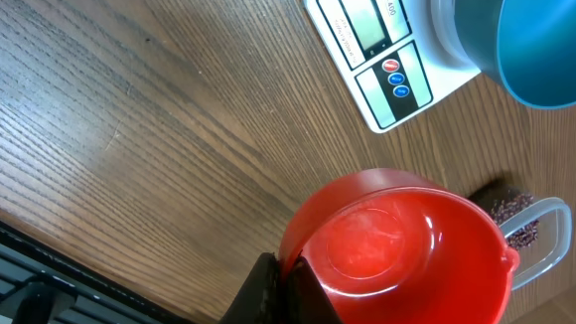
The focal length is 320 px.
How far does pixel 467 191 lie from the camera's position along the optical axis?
43.0 centimetres

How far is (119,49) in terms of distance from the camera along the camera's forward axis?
8.70 inches

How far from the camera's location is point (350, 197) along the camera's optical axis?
0.290ft

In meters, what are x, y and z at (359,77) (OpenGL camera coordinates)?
(0.059, 0.071, -0.270)

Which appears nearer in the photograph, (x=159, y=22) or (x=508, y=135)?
(x=159, y=22)

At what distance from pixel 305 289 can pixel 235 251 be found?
0.306 m

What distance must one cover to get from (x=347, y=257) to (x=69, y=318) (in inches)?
13.66

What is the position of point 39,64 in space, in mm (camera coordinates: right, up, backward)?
(-166, 65, -212)

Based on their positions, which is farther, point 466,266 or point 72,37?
point 72,37

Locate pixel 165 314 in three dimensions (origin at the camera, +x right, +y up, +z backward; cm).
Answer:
(-14.4, -17.9, -37.9)

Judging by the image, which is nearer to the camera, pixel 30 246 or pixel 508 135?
pixel 30 246

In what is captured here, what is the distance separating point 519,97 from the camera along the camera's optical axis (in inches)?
8.51

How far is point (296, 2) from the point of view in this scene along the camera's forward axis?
0.781 feet

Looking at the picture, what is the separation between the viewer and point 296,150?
31.1 centimetres

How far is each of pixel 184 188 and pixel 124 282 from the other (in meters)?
0.134

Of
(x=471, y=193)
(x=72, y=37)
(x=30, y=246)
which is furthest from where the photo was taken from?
(x=471, y=193)

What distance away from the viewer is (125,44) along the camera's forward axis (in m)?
0.220

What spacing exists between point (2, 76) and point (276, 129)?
0.651ft

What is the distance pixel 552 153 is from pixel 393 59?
335 mm

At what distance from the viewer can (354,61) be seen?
0.260 m

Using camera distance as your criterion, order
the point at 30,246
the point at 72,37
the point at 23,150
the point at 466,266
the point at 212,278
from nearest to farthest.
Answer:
the point at 466,266 < the point at 72,37 < the point at 23,150 < the point at 30,246 < the point at 212,278

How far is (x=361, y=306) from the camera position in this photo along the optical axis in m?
0.116

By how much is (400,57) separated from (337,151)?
0.107 m
